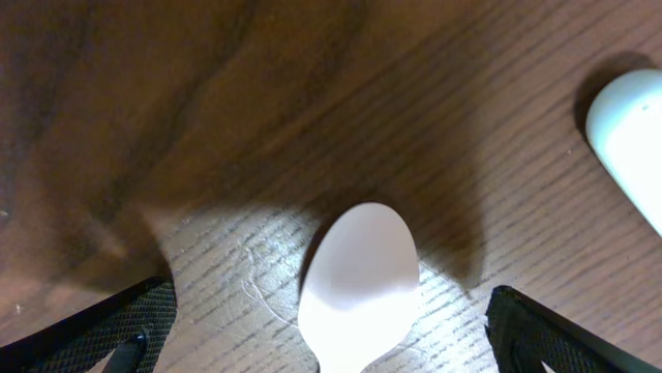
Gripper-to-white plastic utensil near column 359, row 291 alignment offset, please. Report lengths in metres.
right by 0.009 metres and up by 0.004 metres
